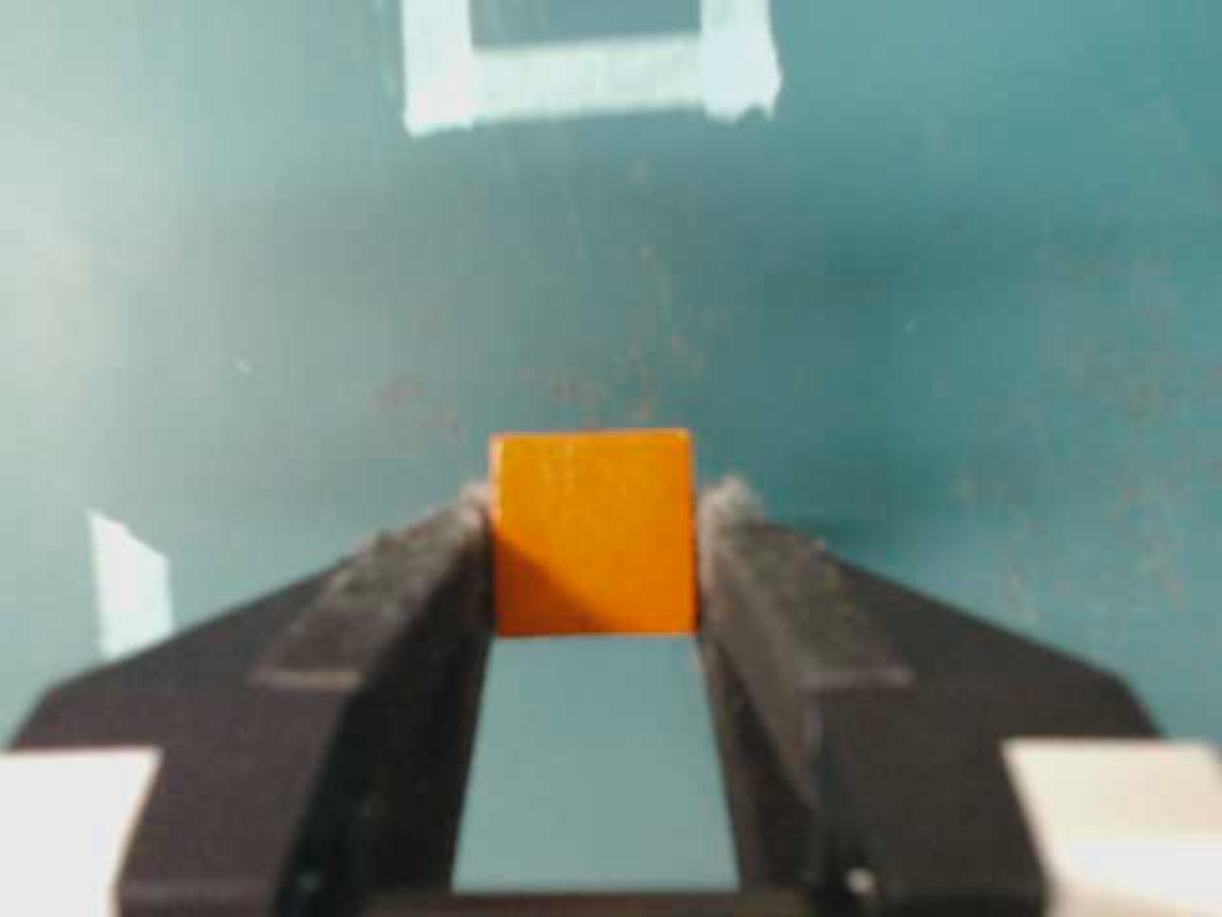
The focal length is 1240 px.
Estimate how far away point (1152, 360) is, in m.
0.206
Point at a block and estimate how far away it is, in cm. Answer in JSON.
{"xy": [592, 533], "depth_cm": 14.5}
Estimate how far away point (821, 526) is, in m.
0.208
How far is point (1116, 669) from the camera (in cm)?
20.5
